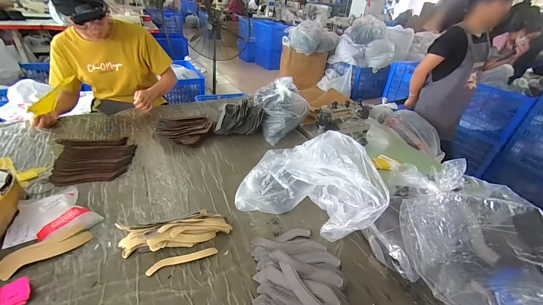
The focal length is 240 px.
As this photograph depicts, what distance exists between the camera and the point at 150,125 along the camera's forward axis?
3.284ft

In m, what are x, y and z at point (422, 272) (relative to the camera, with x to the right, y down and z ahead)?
(0.298, 0.237, 0.477)

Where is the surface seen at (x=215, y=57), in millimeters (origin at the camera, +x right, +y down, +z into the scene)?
(-625, -1068, 2711)

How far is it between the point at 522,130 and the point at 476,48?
113.6 centimetres

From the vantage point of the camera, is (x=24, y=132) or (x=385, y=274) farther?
(x=24, y=132)

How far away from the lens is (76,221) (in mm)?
572

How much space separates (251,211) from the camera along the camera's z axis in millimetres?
668

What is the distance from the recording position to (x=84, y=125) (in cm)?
93.8

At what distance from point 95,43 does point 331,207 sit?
1.128m

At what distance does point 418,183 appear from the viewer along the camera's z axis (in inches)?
27.58

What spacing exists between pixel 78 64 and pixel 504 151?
9.936 feet

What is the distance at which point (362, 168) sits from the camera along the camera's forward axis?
1.797ft

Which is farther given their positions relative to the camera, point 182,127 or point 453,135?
point 453,135

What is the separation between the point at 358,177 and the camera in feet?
1.774

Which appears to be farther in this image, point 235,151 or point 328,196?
point 235,151

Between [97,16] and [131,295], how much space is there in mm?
887

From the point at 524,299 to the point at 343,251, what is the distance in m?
0.317

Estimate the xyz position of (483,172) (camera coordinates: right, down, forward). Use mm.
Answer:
(1936, 182, 2207)

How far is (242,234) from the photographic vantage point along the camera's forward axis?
23.80 inches

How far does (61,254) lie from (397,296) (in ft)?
2.363

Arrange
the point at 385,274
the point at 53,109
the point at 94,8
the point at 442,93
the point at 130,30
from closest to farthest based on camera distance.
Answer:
1. the point at 385,274
2. the point at 94,8
3. the point at 53,109
4. the point at 130,30
5. the point at 442,93

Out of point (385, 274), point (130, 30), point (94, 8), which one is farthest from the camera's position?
point (130, 30)

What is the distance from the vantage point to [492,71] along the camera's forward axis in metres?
2.123
